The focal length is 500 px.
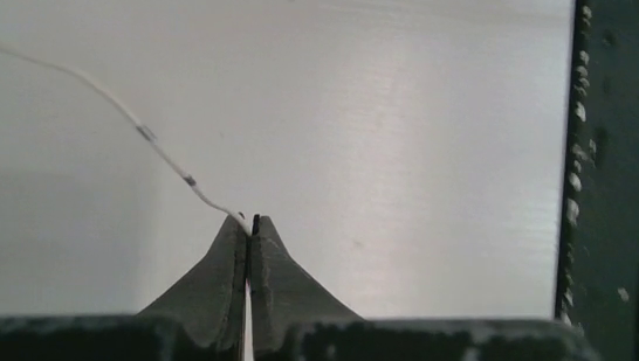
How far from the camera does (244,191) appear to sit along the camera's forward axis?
0.210 meters

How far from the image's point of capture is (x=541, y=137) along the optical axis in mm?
252

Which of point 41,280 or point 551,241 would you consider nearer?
point 41,280

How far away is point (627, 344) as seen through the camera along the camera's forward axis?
267 millimetres

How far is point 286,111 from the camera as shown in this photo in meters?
0.214

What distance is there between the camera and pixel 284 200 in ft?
0.706

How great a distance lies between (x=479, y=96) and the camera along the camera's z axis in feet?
0.791

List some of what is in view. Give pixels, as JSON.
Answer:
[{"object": "cable", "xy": [91, 83]}]

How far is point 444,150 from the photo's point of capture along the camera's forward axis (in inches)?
9.32

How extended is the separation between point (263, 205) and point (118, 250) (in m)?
0.062

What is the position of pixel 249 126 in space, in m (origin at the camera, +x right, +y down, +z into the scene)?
(-0.030, -0.023, 0.209)

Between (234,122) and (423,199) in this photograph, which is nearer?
(234,122)

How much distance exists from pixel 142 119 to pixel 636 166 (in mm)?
235

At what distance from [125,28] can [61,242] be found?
8.9 centimetres

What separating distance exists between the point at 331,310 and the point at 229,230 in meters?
0.053

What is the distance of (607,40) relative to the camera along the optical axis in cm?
25.9

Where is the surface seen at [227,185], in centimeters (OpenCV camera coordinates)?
(-3.9, 0.2, 20.7)
